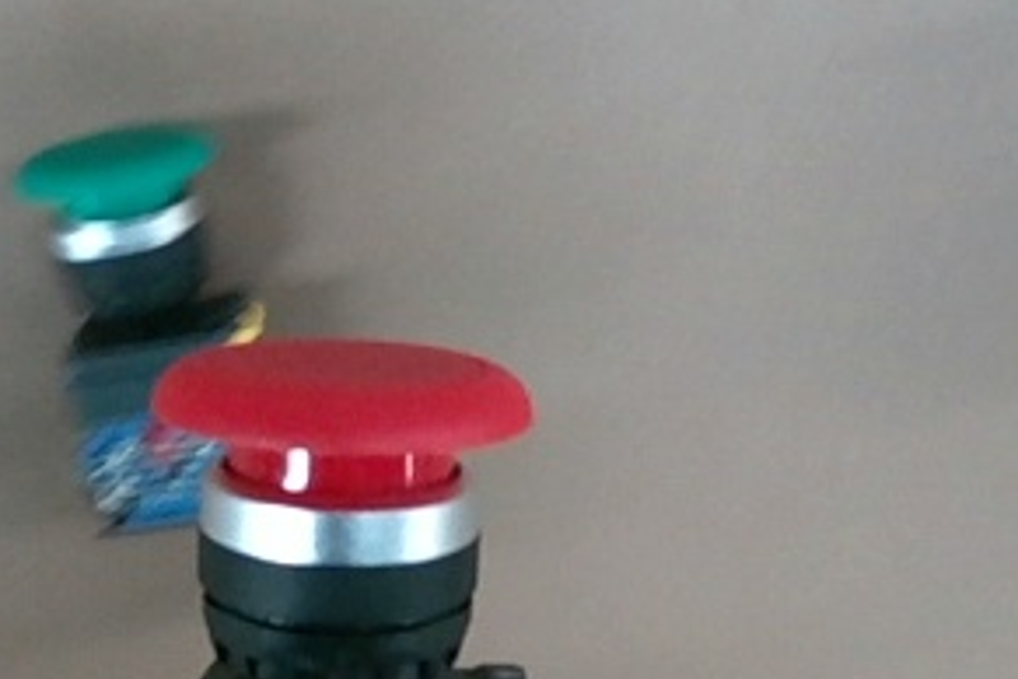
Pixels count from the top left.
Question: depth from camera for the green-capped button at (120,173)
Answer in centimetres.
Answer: Approximately 25.9 centimetres.

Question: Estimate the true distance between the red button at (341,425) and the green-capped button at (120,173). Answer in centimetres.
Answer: Approximately 14.3 centimetres.

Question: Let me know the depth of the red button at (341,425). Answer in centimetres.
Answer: Approximately 13.1 centimetres.

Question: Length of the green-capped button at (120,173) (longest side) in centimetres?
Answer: Approximately 3.8 centimetres.

